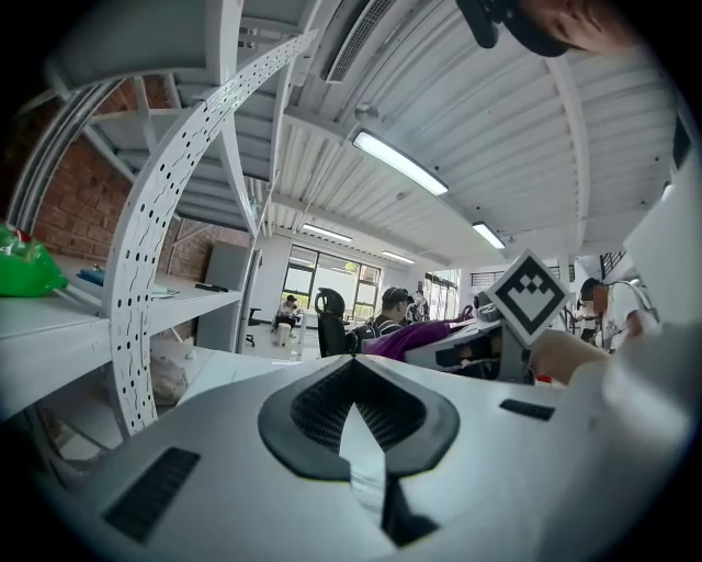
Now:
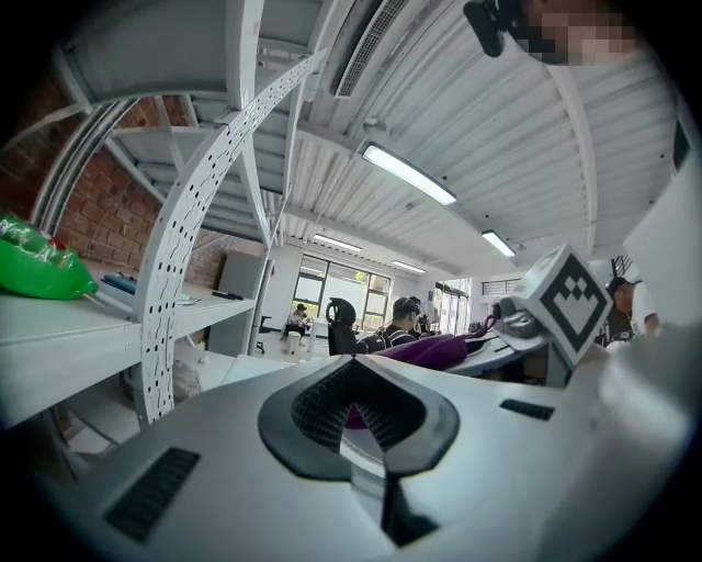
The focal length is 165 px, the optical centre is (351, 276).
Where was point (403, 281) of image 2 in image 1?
[393, 272]
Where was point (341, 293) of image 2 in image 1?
[331, 284]
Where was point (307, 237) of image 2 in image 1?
[296, 227]
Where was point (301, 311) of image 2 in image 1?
[291, 302]
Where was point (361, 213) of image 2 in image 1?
[351, 202]
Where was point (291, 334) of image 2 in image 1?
[281, 325]
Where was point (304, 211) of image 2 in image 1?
[293, 200]
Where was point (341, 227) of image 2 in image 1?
[331, 217]
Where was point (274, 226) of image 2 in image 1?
[261, 215]
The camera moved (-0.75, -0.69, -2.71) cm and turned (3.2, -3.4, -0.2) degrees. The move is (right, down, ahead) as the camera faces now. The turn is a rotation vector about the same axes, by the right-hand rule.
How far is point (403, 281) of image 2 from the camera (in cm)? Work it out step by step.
Match in image 1: (393, 272)
Lens distortion: small
Without the rotation = (393, 272) rotated by (-3.2, 3.4, 0.2) degrees = (404, 281)
Shift in x = 404 - 403 = 1 px, too small to triangulate
Depth ≈ 438.0 cm
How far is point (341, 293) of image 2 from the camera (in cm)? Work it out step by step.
Match in image 1: (331, 284)
Lens distortion: small
Without the rotation = (331, 284) rotated by (-3.2, 3.4, 0.2) degrees = (341, 293)
Shift in x = 341 - 341 = 0 px, too small to triangulate
Depth ≈ 449.3 cm
